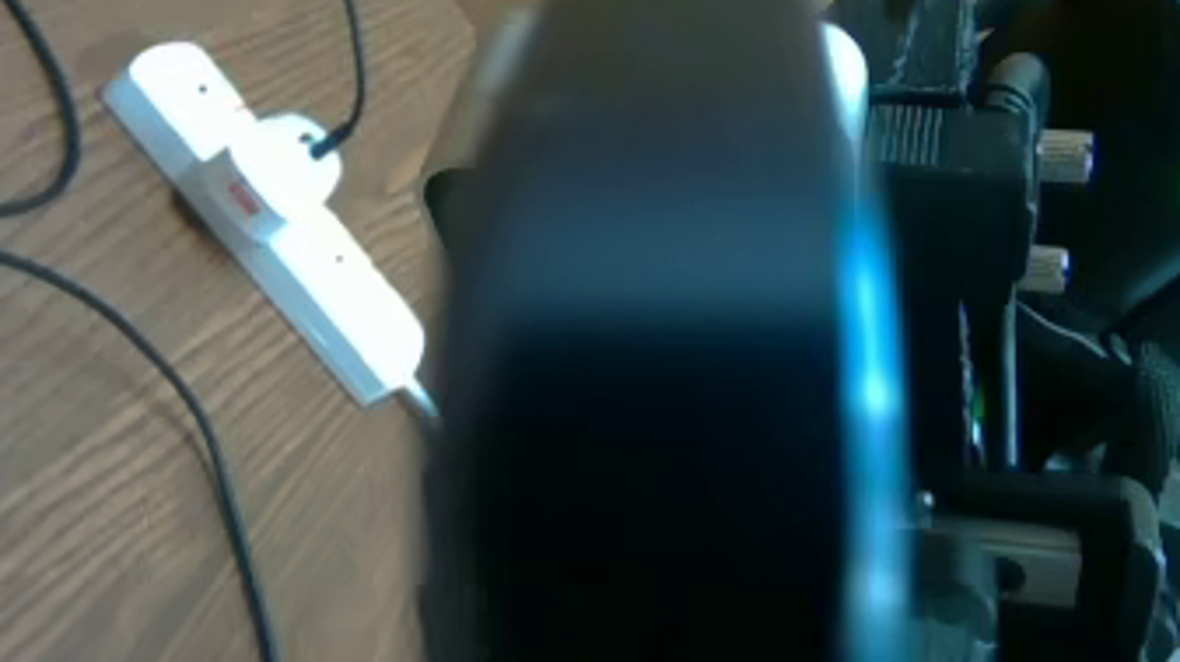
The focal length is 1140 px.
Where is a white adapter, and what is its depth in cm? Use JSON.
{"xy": [229, 155], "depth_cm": 53.5}
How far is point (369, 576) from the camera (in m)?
0.556
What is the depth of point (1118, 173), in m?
0.190
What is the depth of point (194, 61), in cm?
57.2
